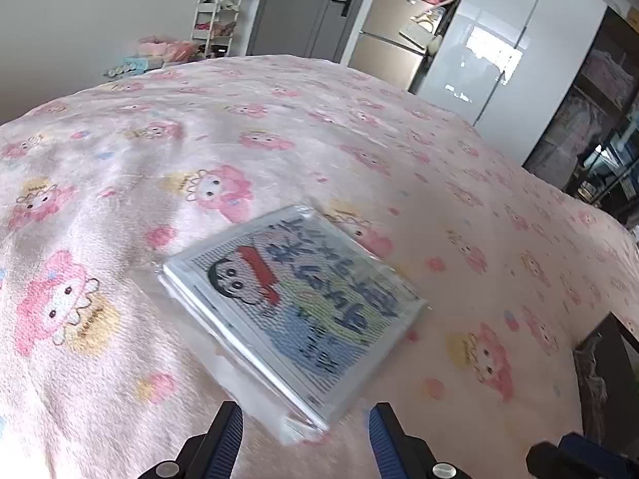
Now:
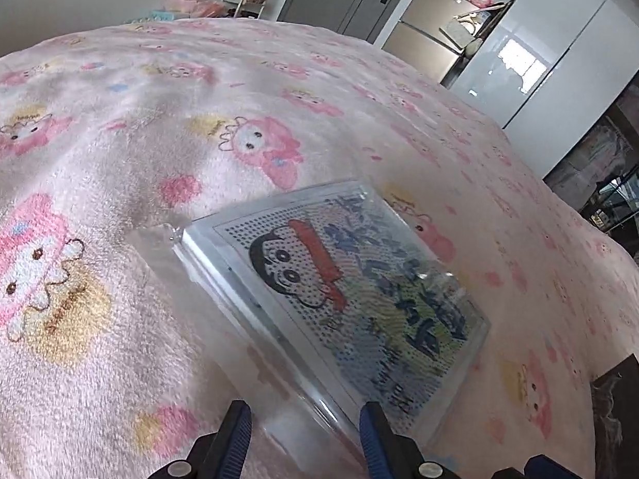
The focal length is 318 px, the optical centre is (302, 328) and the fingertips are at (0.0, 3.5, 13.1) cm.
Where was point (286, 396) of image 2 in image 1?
[235, 363]
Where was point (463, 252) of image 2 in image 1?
[402, 246]
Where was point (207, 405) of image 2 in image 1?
[181, 370]
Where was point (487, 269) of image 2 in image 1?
[429, 257]
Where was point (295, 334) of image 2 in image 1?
[239, 322]
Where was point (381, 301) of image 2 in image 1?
[311, 294]
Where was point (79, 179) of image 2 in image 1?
[88, 237]
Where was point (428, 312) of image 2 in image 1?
[357, 299]
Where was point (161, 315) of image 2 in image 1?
[151, 320]
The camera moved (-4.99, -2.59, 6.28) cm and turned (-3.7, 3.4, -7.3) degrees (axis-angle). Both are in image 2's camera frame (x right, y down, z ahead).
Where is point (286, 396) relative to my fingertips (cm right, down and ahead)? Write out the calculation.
Same point in image 1: (235, 363)
Lens distortion: small
With the camera's turn undone = (235, 363) rotated by (3.7, -3.4, 7.3) degrees = (213, 333)
Shift in x = 213 - 286 = -73 px
Pixels from centre = 213 - 302 = -89 px
Depth = (focal length * move right - pixels from centre * move ahead) / shift = (318 * (-4.99) - (-89) * 6.28) / (-73) = (-1586.82 - (-558.92)) / (-73) = -1027.9 / (-73) = 14.1 cm
Right of the camera = (x - centre x) * depth / focal length = (286 - 302) * 14.1 / 318 = -0.7 cm
Down from the camera = (y - centre y) * depth / focal length = (396 - 328) * 14.1 / 318 = 3.0 cm
From the fingertips = (right, down, depth) - fingertips = (-0.7, 3.0, 14.1) - (0.0, 3.5, 13.1) = (-0.7, -0.5, 1.0) cm
If I closed now, would that point be between the fingertips? maybe
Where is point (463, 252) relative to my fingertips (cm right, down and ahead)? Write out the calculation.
Same point in image 1: (402, 246)
Lens distortion: too large to triangulate
Depth by eye: about 27.1 cm
Right of the camera: about 15.4 cm
Down from the camera: about -7.2 cm
From the fingertips = (right, down, depth) - fingertips = (15.4, -7.2, 27.1) - (0.0, 3.5, 13.1) = (15.4, -10.7, 14.0) cm
If I closed now, would that point be between the fingertips? no
